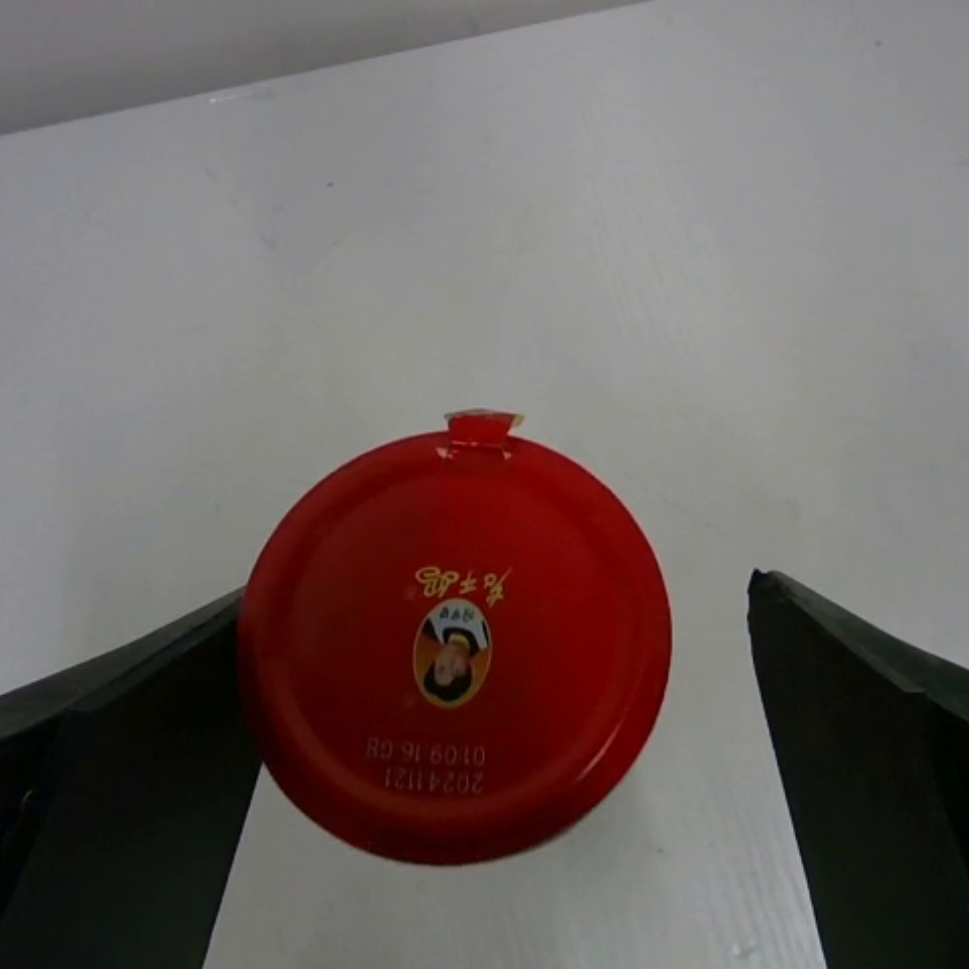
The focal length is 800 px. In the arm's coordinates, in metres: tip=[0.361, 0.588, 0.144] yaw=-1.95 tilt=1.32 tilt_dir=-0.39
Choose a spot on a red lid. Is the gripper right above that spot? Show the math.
Red lid: at (455, 624)
Going straight down, the gripper lands at: (519, 593)
Gap right in the picture: about -0.009 m
Gap up in the picture: about -0.014 m
Picture right, in the arm's axes = (cos(yaw), sin(yaw)) = (cos(-1.95), sin(-1.95)) = (-0.370, -0.929)
Picture up, in the arm's axes = (-sin(yaw), cos(yaw)) = (0.929, -0.370)
Move = gap right * picture right + gap up * picture up = -0.009 * (-0.370, -0.929) + (-0.014) * (0.929, -0.370) = (-0.010, 0.014) m
Target = tip + move = (0.361, 0.588) + (-0.010, 0.014) = (0.351, 0.602) m
Distance to move = sqrt((-0.010)^2 + 0.014^2) = 0.017 m
Lined up (within 0.02 m)? 0.017 < 0.02, so yes
